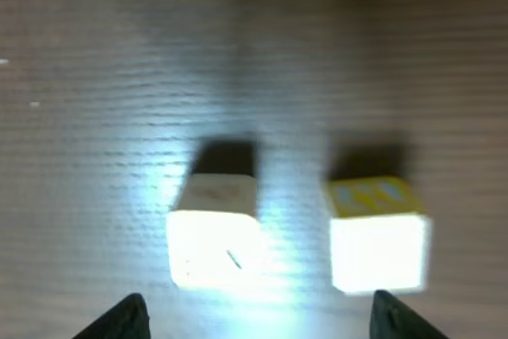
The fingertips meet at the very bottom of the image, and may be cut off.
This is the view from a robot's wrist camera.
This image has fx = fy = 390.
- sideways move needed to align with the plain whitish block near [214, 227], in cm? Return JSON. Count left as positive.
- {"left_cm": 1.3}
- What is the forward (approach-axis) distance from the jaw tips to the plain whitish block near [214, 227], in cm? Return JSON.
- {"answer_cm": 4.0}
